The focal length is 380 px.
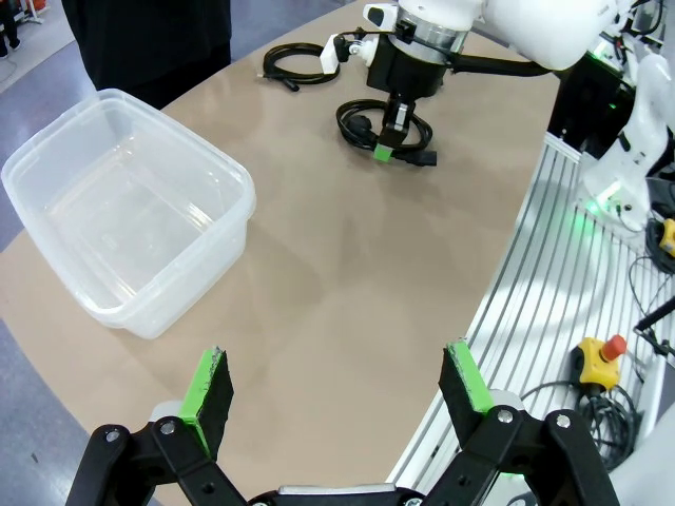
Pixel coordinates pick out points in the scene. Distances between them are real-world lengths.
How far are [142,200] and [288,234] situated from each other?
8.36 inches

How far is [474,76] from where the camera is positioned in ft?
2.454

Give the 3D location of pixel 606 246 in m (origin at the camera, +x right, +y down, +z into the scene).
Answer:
(0.632, -0.030, 0.739)

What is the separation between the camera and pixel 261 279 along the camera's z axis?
1.458 feet

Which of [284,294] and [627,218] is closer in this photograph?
[284,294]

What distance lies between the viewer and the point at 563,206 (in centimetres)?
78.2

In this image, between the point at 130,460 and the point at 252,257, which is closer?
the point at 130,460

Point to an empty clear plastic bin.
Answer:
(239, 195)

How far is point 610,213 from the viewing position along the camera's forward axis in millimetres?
757

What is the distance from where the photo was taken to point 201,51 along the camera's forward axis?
66.9 cm

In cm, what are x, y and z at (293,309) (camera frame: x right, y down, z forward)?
(-4.9, 5.7, 43.1)

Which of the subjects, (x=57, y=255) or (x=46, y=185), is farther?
(x=46, y=185)

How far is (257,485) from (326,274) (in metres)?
0.253

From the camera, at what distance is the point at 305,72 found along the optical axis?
67.7cm

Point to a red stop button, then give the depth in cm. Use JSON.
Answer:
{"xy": [601, 357], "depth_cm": 52.3}

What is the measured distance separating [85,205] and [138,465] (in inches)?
19.82

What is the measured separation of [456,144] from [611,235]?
1.649 feet

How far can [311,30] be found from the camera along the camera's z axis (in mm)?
773

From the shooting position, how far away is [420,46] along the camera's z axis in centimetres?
37.5
